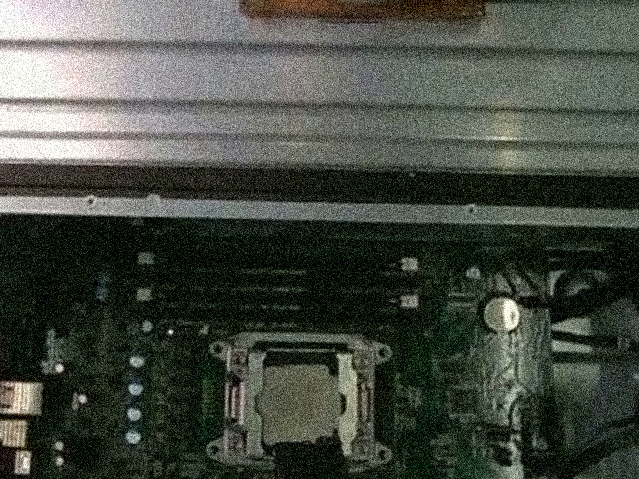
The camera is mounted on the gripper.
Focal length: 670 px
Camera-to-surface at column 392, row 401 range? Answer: Roughly 381mm from the viewpoint.
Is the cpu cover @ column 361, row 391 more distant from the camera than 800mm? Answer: No.
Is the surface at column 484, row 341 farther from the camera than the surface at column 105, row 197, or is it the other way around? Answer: The surface at column 484, row 341, it's more distant.
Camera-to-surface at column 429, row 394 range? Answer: Around 383mm.
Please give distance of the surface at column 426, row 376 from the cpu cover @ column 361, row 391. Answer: Estimated: 39mm.
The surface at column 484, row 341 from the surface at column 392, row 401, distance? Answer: They're about 63mm apart.
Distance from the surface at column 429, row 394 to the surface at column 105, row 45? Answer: Approximately 296mm.
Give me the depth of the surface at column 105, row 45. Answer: The camera is 419mm from the surface at column 105, row 45.
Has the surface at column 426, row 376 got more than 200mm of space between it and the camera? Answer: Yes.
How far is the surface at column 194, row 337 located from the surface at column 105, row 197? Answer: Close to 160mm.
